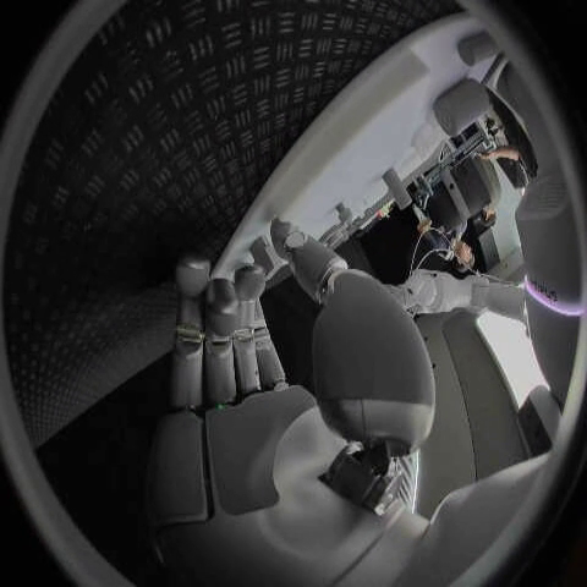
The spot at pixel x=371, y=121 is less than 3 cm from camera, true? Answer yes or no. no
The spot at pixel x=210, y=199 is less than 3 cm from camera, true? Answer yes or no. no
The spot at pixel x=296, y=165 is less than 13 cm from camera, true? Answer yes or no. yes
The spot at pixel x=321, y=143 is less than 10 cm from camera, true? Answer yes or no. yes
